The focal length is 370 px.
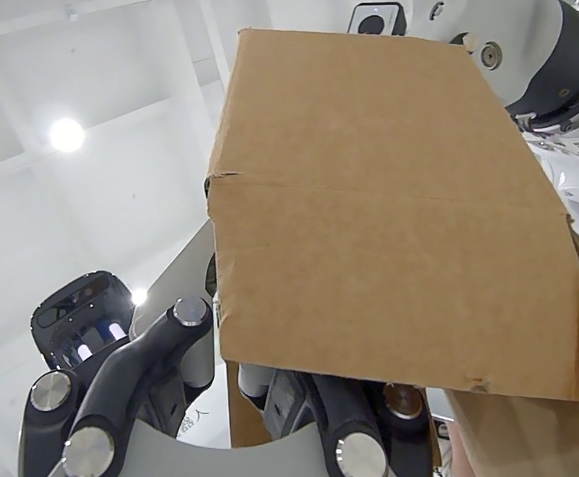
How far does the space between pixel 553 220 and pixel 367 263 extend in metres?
0.039

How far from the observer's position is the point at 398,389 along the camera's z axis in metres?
0.081

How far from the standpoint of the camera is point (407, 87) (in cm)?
9.9

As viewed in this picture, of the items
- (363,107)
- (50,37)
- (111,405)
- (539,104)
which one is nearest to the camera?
(111,405)

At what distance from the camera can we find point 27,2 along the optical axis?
105.09 inches

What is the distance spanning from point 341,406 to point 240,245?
0.036m

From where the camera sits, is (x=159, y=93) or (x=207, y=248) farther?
(x=159, y=93)

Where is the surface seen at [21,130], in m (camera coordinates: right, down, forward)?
(-2.381, -0.914, 2.827)

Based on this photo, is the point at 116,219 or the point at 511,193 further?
the point at 116,219

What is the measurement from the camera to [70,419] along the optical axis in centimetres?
6.8

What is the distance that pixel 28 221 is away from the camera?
3033mm

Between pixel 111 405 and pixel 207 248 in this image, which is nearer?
pixel 111 405

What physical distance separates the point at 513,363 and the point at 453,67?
8.0 cm

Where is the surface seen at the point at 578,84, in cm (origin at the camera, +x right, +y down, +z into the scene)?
(13.6, -7.1, 17.8)

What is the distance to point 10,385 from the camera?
129.40 inches

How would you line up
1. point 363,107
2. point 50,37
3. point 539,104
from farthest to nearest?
1. point 50,37
2. point 539,104
3. point 363,107

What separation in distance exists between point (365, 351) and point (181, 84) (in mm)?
3874

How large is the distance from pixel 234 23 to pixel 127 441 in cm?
431.5

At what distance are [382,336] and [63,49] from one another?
3.868m

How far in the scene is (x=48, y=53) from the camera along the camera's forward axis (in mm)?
2821

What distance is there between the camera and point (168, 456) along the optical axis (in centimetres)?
6.3

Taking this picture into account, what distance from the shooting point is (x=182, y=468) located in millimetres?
61

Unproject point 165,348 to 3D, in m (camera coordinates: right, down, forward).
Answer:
(-0.029, 0.025, 0.079)
